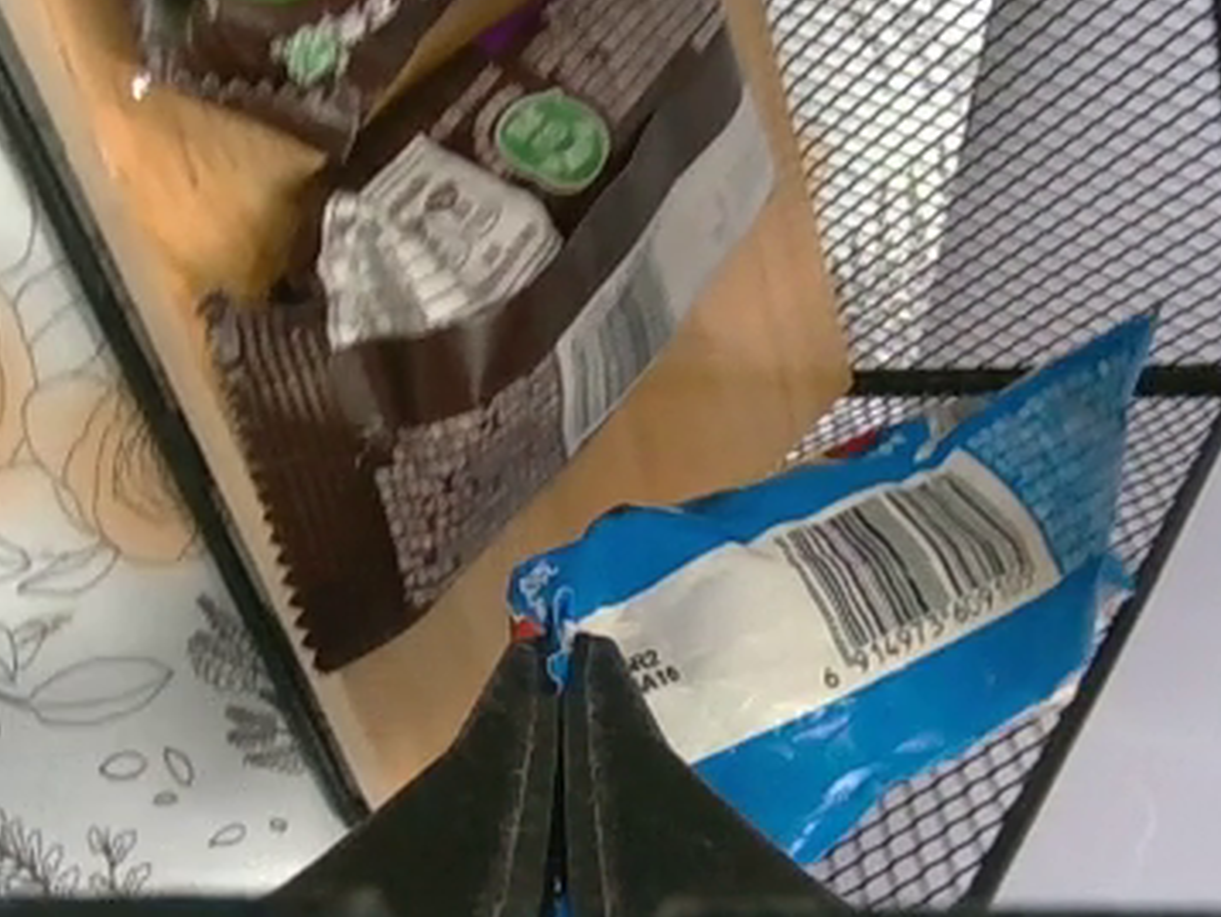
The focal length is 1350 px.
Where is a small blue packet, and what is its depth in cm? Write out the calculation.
Location: (829, 624)
Endpoints: (831, 461), (943, 762)
Span in pixels = √((943 - 831)² + (762 - 461)²) = 321 px
True span ≈ 3.8 cm
Distance from the camera = focal length · true span / span in pixels = 1350 · 3.8 / 321 = 16.0 cm
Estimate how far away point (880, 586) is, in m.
0.158
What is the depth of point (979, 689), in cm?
16.0
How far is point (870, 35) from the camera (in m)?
0.329
